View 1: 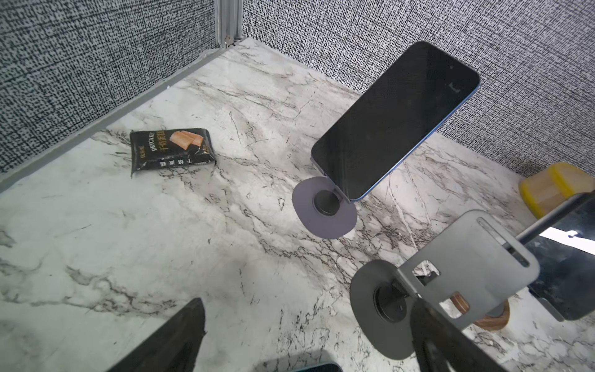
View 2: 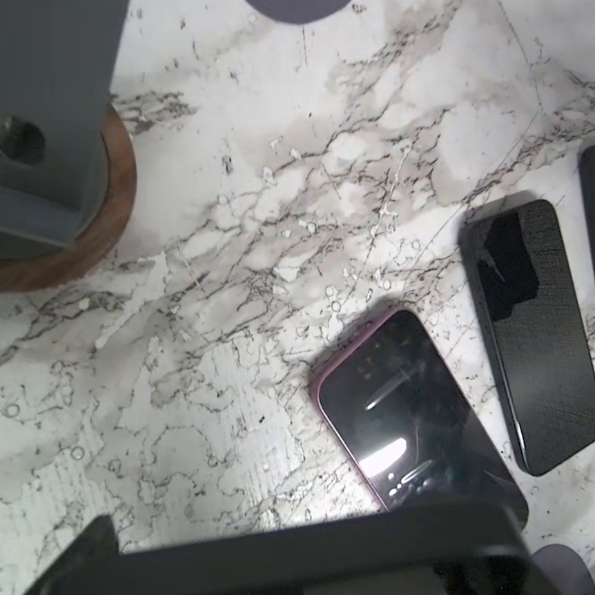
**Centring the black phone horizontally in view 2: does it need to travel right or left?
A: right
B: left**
B

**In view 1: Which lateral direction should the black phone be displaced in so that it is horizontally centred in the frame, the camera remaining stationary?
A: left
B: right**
A

